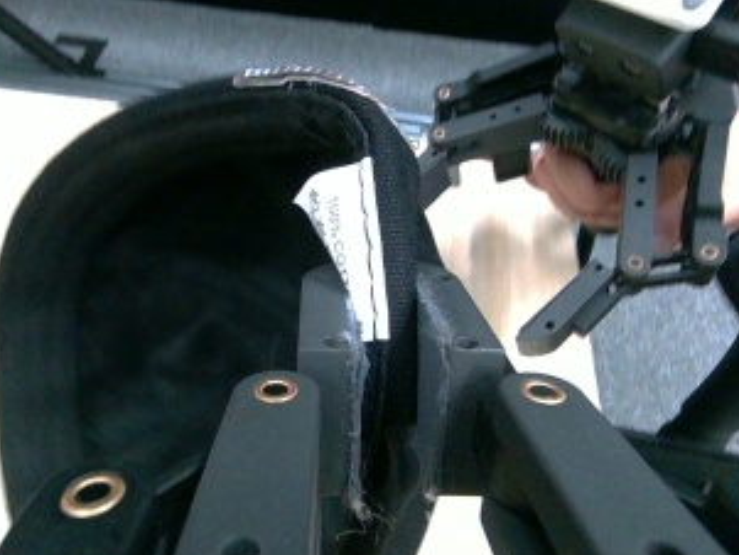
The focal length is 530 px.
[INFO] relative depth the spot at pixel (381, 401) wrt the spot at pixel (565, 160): -144 millimetres
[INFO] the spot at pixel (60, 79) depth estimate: 1229 millimetres
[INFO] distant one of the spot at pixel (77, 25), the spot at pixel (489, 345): the spot at pixel (77, 25)
